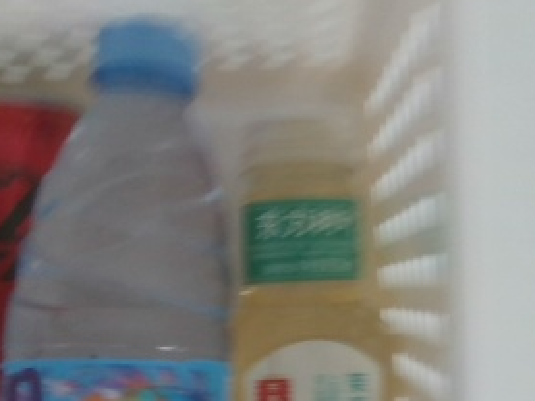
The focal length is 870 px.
can you tell me if the blue cap located at (147,60) is down or up from the bottle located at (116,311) in the picture?
up
Is the blue cap located at (147,60) narrower than a width of 0.06 meters? Answer yes or no.
yes
Which way, right or left, should the blue cap located at (147,60) be shifted to be centred horizontally in the image?
right
